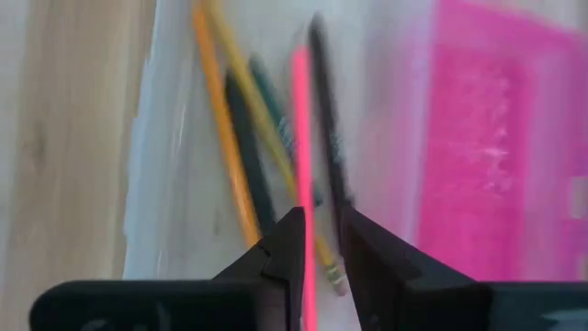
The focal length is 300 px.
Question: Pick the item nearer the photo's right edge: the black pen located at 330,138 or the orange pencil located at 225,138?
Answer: the black pen

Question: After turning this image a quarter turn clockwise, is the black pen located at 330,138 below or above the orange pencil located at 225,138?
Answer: below

